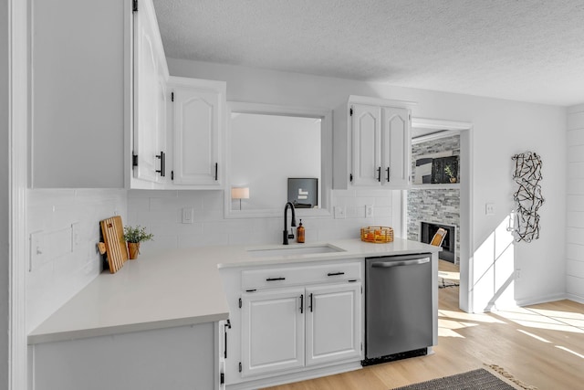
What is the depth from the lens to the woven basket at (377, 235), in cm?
289.1
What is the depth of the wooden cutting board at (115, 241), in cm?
192.1
